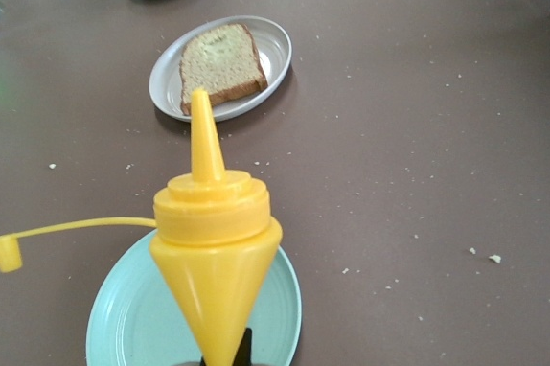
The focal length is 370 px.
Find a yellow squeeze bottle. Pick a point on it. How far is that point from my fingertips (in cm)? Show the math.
Where the fingertips would meet: pixel (233, 350), depth ≈ 16.4 cm
Yellow squeeze bottle: pixel (215, 242), depth ≈ 12.1 cm
Forward = object depth − fingertip depth = 12.1 − 16.4 = -4.3 cm
Right of the fingertips ≈ -0.3 cm
Down from the fingertips ≈ -5.1 cm
Straight-line distance = √(forward² + right² + down²) = √((-4.3)² + (-0.3)² + (-5.1)²) = 6.7 cm
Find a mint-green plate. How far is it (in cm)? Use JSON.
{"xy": [138, 333], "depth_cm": 34.7}
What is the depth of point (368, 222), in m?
0.350
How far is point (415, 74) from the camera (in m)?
0.428
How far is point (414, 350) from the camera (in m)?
0.287
